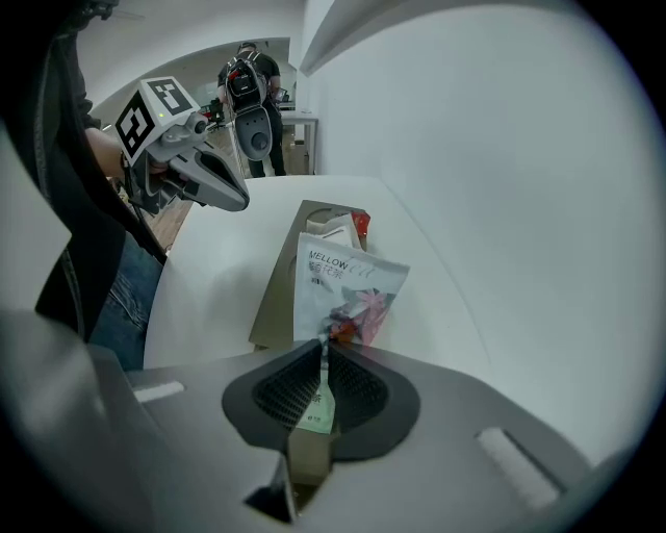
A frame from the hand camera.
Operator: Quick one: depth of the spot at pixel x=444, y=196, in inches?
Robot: Around 11.3in
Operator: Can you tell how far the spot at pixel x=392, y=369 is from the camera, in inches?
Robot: Around 2.6in
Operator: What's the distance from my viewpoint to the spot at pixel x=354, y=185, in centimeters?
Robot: Around 44.6cm
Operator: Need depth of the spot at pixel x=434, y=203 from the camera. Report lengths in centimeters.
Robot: Around 32.0cm
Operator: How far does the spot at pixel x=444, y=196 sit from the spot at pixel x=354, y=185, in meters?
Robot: Around 0.256m
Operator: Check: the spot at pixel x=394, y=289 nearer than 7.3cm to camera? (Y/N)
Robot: N
